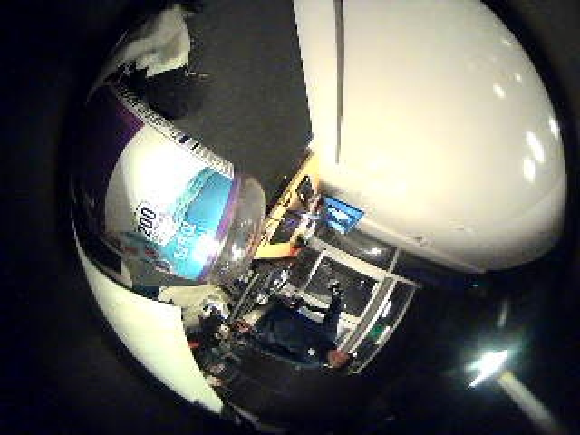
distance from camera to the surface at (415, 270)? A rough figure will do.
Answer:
The depth is 193cm.
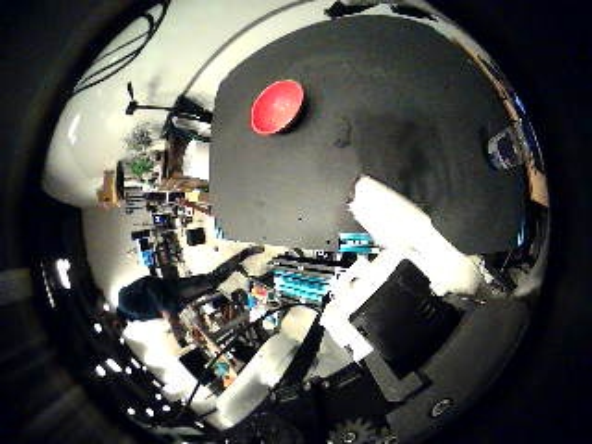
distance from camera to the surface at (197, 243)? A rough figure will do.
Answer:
The depth is 248cm.
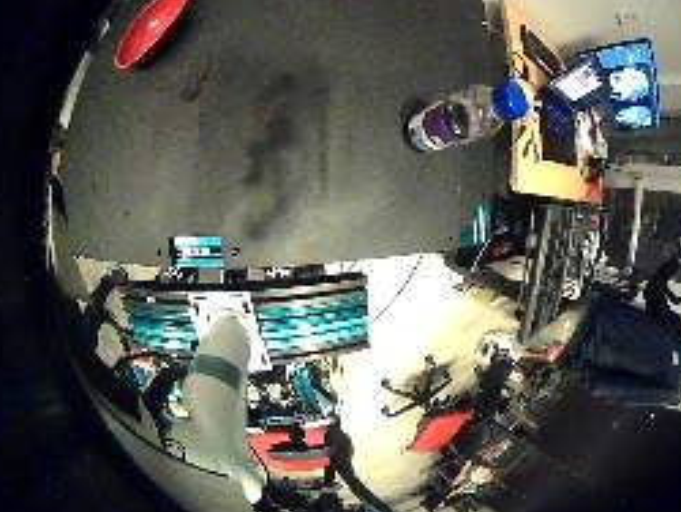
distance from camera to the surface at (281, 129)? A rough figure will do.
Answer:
The depth is 27cm.
